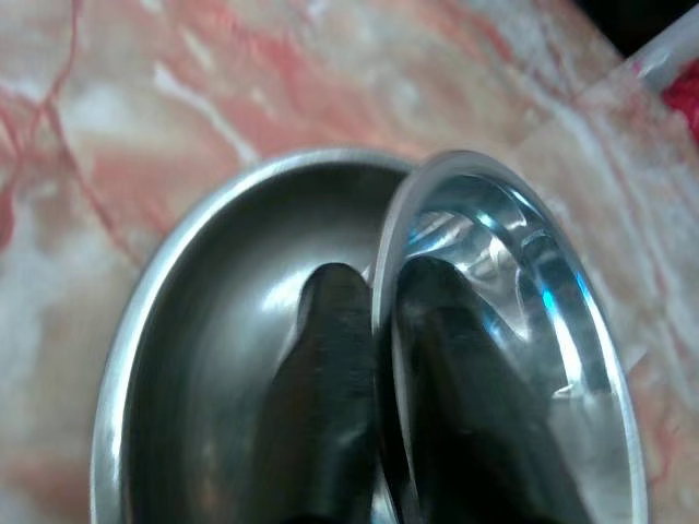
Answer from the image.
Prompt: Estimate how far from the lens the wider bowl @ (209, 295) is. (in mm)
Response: 124 mm

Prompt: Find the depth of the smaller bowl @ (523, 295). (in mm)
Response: 176 mm

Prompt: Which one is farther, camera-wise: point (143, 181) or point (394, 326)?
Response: point (143, 181)

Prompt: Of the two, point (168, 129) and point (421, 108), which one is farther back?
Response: point (421, 108)

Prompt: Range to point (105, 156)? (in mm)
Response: 148 mm

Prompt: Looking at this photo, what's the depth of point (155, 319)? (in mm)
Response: 107 mm

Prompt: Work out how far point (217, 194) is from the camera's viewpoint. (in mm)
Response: 123 mm

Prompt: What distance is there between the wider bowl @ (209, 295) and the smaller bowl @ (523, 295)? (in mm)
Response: 120 mm

